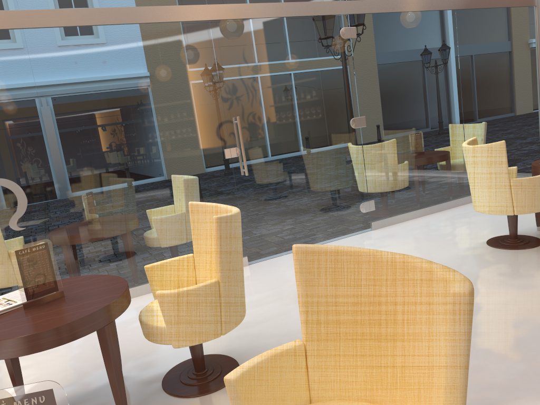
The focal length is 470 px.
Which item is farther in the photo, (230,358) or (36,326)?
(230,358)

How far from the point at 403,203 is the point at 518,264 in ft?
6.65

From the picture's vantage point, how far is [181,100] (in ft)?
14.8

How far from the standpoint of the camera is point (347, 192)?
5428 millimetres

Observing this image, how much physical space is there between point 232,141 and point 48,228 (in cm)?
189

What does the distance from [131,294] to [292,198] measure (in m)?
1.94

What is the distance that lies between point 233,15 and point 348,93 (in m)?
1.55

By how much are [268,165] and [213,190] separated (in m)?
0.65

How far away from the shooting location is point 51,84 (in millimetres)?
4000

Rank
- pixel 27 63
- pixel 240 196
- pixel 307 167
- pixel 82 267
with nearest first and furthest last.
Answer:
1. pixel 27 63
2. pixel 82 267
3. pixel 240 196
4. pixel 307 167

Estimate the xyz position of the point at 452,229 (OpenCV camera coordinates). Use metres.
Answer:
(2.03, 0.30, 5.21)

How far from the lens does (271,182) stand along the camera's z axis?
4991mm

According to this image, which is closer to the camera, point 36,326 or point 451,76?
point 36,326

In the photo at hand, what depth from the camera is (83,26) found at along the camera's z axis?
407cm

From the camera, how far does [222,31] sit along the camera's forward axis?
4.61 metres

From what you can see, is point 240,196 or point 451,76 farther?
point 451,76

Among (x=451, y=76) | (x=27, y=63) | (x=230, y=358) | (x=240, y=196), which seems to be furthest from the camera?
(x=451, y=76)

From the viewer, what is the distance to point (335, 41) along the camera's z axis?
5.17 meters

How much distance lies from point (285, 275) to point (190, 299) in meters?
2.13

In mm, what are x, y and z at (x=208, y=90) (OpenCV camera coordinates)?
(-605, -1098, 4602)

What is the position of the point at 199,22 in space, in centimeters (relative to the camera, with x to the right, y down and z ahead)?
(-68, -173, 450)

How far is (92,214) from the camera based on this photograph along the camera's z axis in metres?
4.24

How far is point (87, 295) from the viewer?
2533 mm
